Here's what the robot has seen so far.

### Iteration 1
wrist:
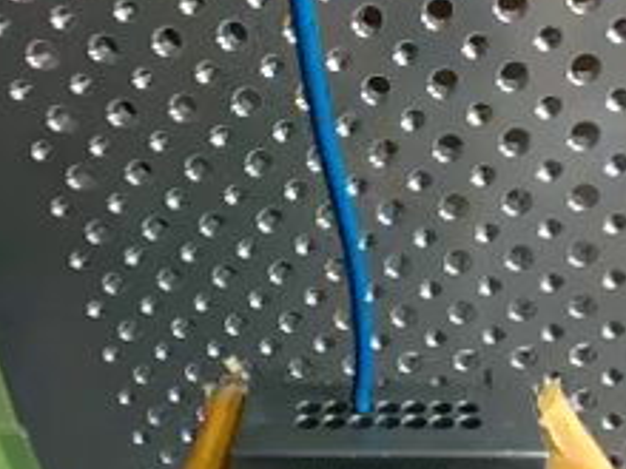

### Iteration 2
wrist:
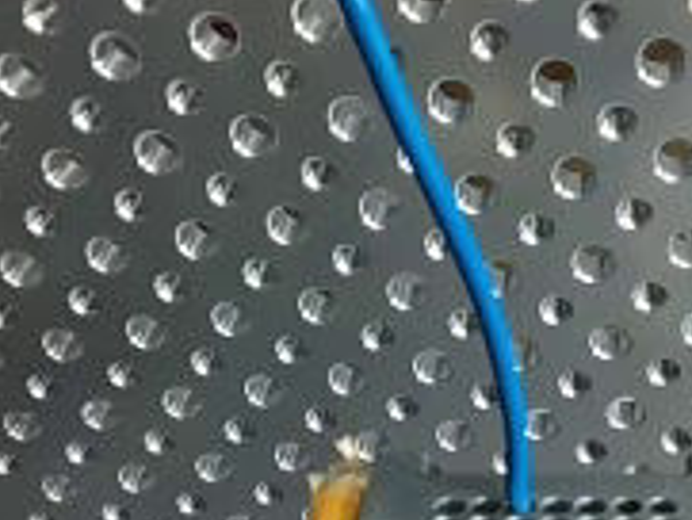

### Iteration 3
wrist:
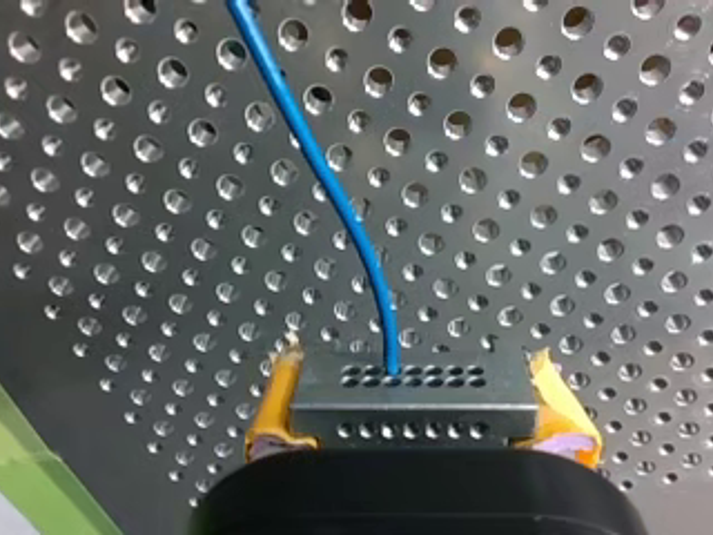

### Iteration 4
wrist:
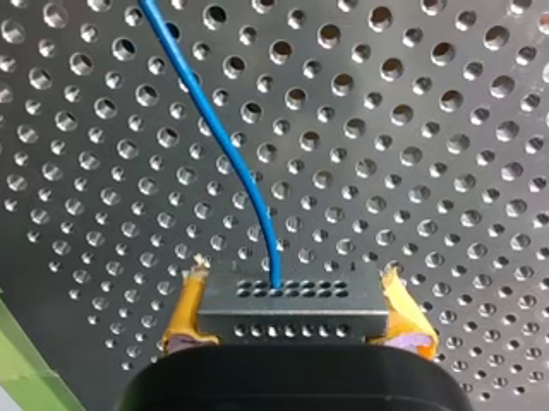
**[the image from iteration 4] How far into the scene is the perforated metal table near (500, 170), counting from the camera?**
22.9 centimetres.

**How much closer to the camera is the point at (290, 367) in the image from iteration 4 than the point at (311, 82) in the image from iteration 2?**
14.7 centimetres.

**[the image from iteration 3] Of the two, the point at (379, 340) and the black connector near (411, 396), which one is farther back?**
The point at (379, 340).

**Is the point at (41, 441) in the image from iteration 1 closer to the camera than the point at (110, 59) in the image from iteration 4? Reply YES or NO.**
NO.

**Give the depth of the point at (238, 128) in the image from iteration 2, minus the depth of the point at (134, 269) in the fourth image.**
-3.9 centimetres.

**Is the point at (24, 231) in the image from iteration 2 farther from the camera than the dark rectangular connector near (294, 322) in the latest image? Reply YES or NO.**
YES.

